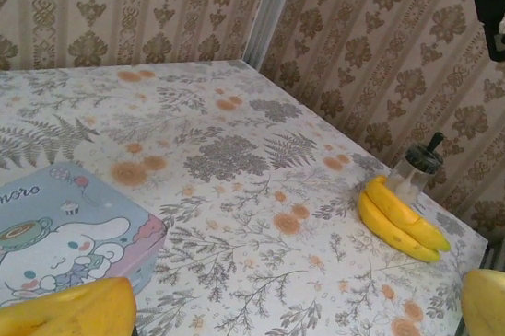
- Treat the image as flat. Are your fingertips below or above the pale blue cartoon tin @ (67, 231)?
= Below
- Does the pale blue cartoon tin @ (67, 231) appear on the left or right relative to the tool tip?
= left
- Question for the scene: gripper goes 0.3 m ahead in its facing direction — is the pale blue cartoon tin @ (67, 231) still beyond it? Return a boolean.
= False
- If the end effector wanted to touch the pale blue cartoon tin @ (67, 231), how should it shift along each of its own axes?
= Left by 0.182 m; down by 0.104 m; forward by 0.162 m
